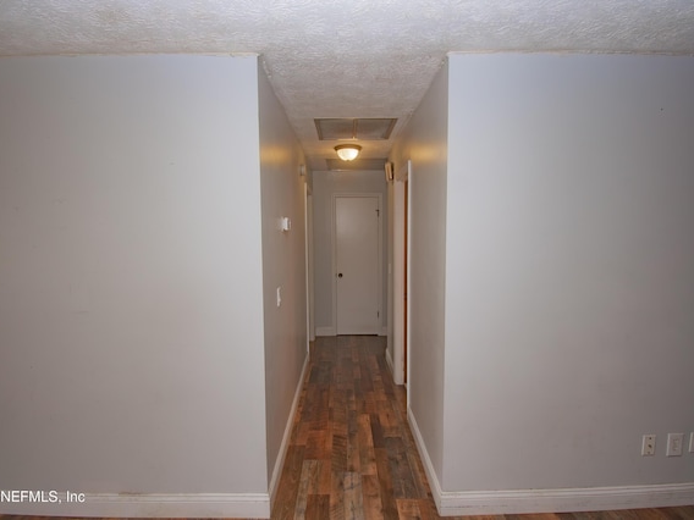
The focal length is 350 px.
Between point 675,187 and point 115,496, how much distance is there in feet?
10.7

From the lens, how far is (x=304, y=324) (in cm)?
367

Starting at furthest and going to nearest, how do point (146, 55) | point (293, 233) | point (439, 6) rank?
point (293, 233), point (146, 55), point (439, 6)

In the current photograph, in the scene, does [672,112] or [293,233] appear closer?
[672,112]

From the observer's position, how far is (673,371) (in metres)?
1.83

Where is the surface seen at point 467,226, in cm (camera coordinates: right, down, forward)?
(59, -17, 173)

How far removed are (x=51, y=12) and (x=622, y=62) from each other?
99.9 inches

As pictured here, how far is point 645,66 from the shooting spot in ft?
5.67

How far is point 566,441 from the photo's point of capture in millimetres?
1832

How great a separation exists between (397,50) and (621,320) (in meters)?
1.75

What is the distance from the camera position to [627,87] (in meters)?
1.73

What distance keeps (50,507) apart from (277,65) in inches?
102

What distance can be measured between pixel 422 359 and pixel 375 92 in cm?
175

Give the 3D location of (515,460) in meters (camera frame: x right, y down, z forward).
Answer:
(0.88, 1.05, 1.83)

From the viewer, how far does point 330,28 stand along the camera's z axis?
1.48 meters

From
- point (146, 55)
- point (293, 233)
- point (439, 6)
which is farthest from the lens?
point (293, 233)

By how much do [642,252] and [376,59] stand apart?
5.42 ft

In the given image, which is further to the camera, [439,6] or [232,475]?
[232,475]

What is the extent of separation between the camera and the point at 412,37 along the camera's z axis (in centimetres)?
155

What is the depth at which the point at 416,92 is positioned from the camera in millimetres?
2179

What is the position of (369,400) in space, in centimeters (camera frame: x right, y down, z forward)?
(20, 125, 309)

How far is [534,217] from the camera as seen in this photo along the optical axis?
5.69 ft
